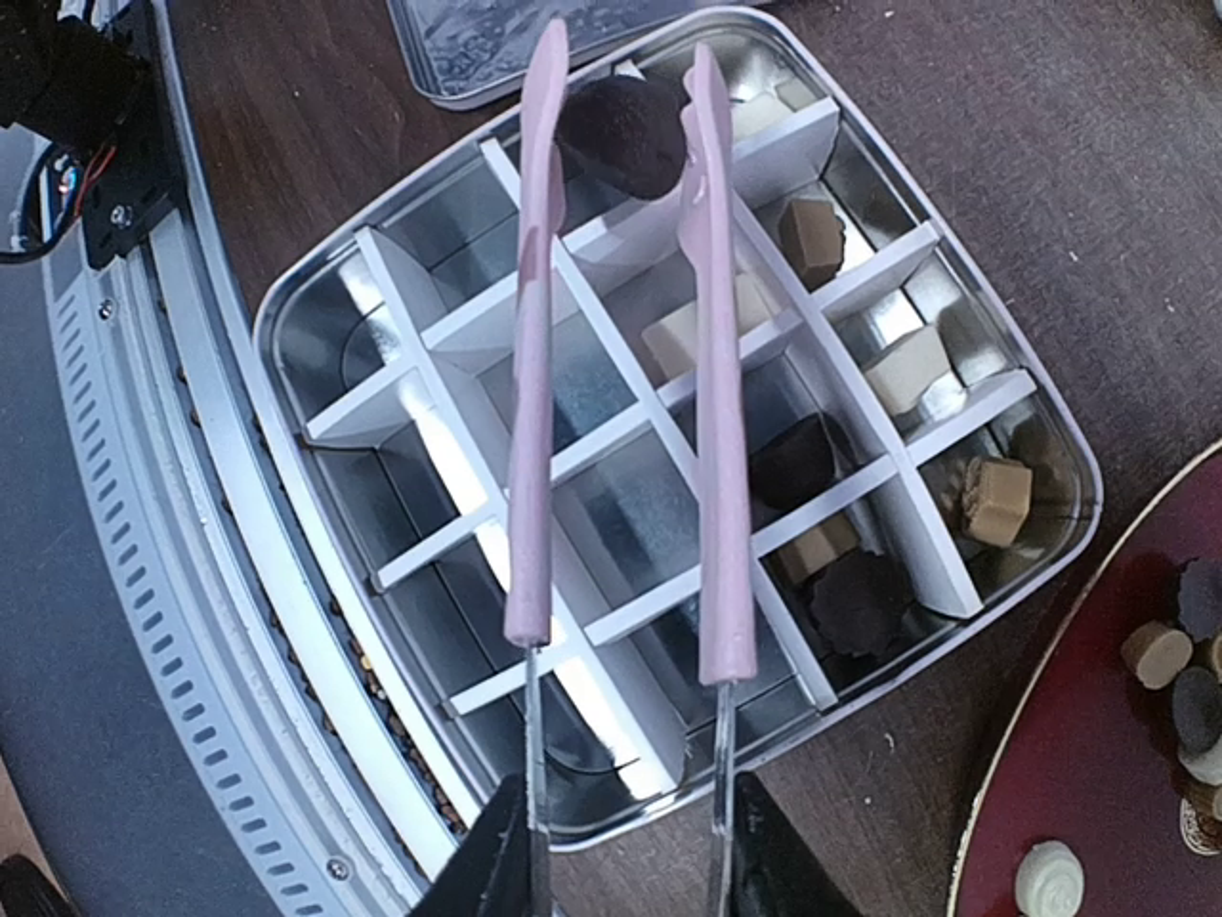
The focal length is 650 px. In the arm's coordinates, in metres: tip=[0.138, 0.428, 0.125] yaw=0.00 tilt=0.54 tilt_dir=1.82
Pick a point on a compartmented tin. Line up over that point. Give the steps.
Compartmented tin: at (363, 386)
Spot straight below the gripper: (679, 661)
Offset right in the picture ≈ -0.081 m
Offset up in the picture ≈ 0.082 m
Picture right, in the arm's axes = (cos(yaw), sin(yaw)) = (cos(0.00), sin(0.00)) = (1.000, 0.000)
Picture up, in the arm's axes = (-sin(yaw), cos(yaw)) = (0.000, 1.000)
Move = offset right × picture right + offset up × picture up = -0.081 × (1.000, 0.000) + 0.082 × (0.000, 1.000) = (-0.081, 0.082) m
Goal = tip + move = (0.138, 0.428) + (-0.081, 0.082) = (0.057, 0.510) m
Length of the move = √((-0.081)² + 0.082²) = 0.115 m
Lined up to begin with (within 0.02 m)? 0.115 ≥ 0.02, so no
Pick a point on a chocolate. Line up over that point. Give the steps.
Chocolate: at (863, 593)
Spot straight below the gripper: (679, 661)
Offset right in the picture ≈ 0.053 m
Offset up in the picture ≈ 0.024 m
Picture right, in the arm's axes = (cos(yaw), sin(yaw)) = (cos(0.00), sin(0.00)) = (1.000, 0.000)
Picture up, in the arm's axes = (-sin(yaw), cos(yaw)) = (0.000, 1.000)
Move = offset right × picture right + offset up × picture up = 0.053 × (1.000, 0.000) + 0.024 × (0.000, 1.000) = (0.053, 0.024) m
Goal = tip + move = (0.138, 0.428) + (0.053, 0.024) = (0.191, 0.452) m
Length of the move = √(0.053² + 0.024²) = 0.058 m
Lined up to begin with (within 0.02 m)? 0.058 ≥ 0.02, so no
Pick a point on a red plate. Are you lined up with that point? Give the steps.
Red plate: at (1083, 774)
Spot straight below the gripper: (679, 661)
Offset right in the picture ≈ 0.150 m
Offset up in the picture ≈ -0.055 m
Picture right, in the arm's axes = (cos(yaw), sin(yaw)) = (cos(0.00), sin(0.00)) = (1.000, 0.000)
Picture up, in the arm's axes = (-sin(yaw), cos(yaw)) = (0.000, 1.000)
Move = offset right × picture right + offset up × picture up = 0.150 × (1.000, 0.000) + (-0.055) × (0.000, 1.000) = (0.150, -0.055) m
Goal = tip + move = (0.138, 0.428) + (0.150, -0.055) = (0.288, 0.373) m
Length of the move = √(0.150² + (-0.055)²) = 0.160 m
Lined up (within 0.02 m)? 0.160 ≥ 0.02, so no
